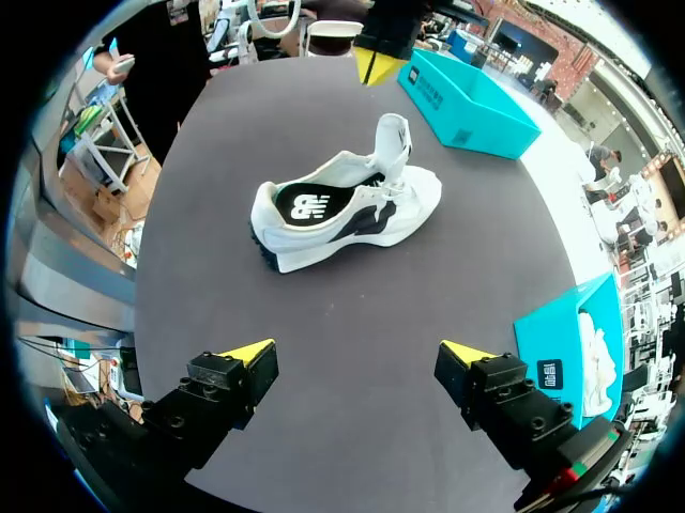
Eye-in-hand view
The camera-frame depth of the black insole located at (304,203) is 10in.
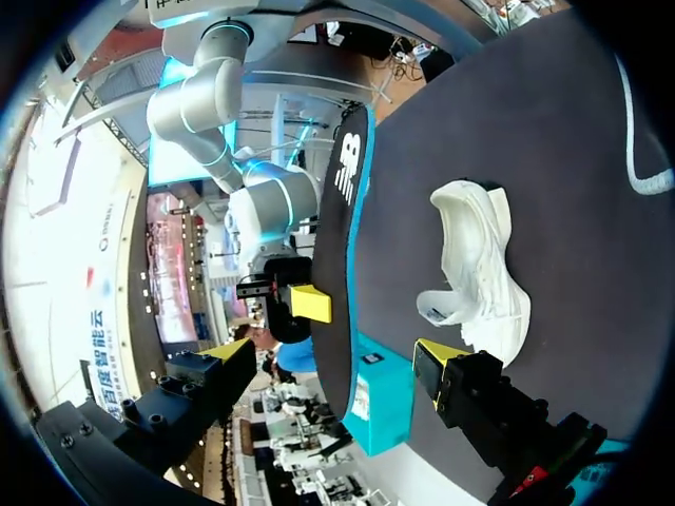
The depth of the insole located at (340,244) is 6in.
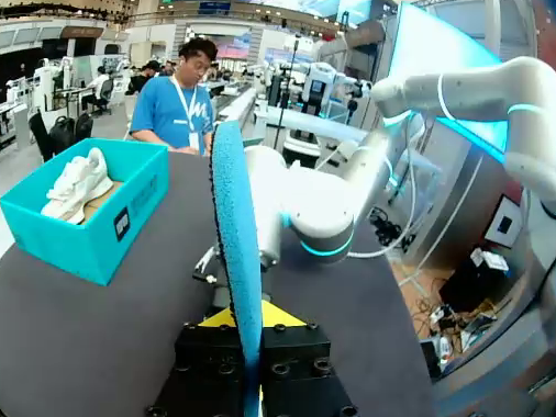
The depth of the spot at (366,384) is 11in.
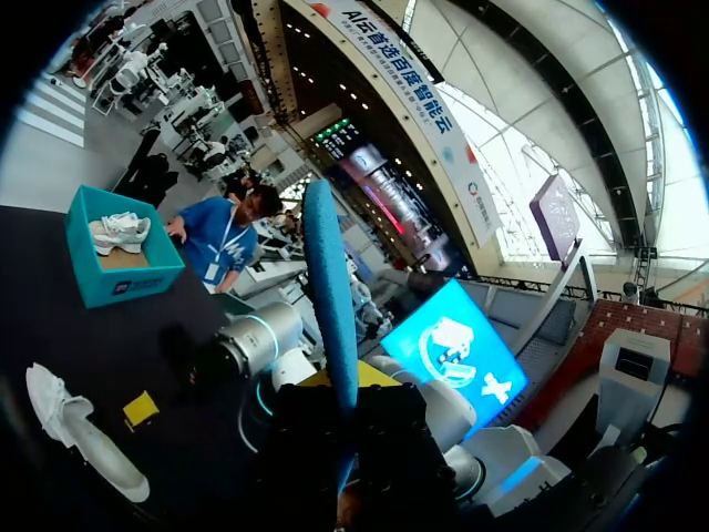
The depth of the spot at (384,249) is 263in.
